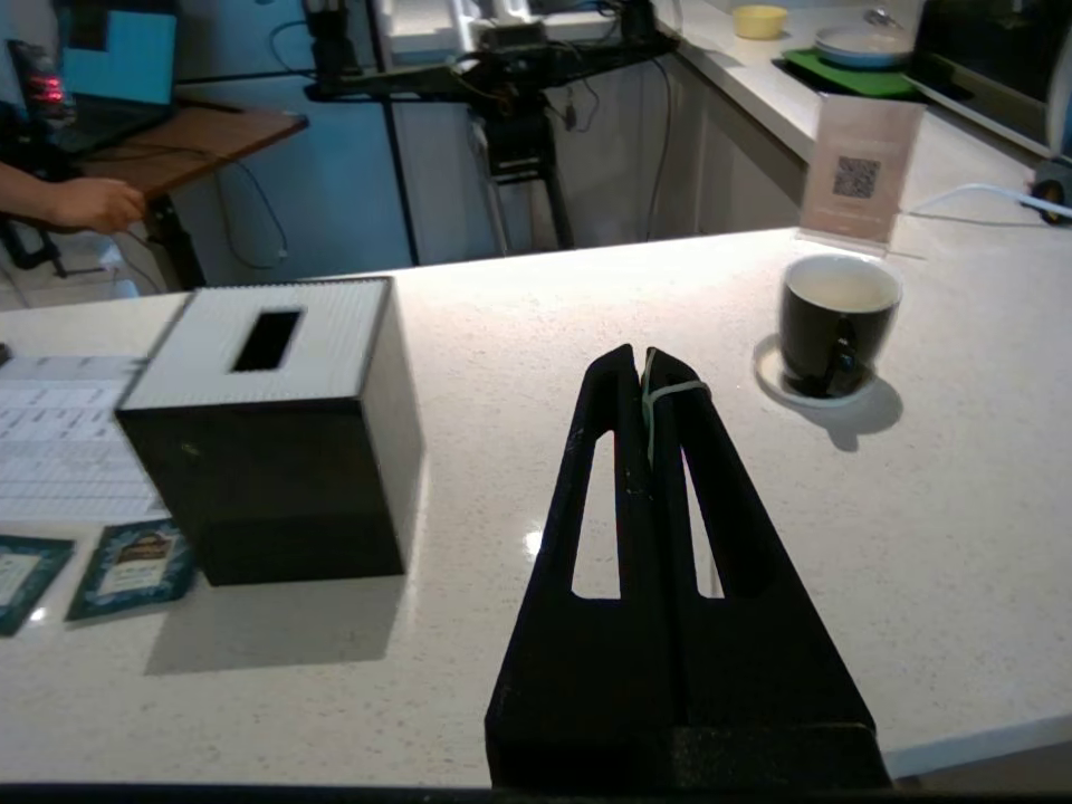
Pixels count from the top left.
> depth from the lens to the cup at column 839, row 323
Roughly 54.6 cm
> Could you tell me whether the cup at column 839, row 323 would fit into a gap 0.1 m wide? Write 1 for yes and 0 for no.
1
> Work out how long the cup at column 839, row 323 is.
Roughly 12.1 cm
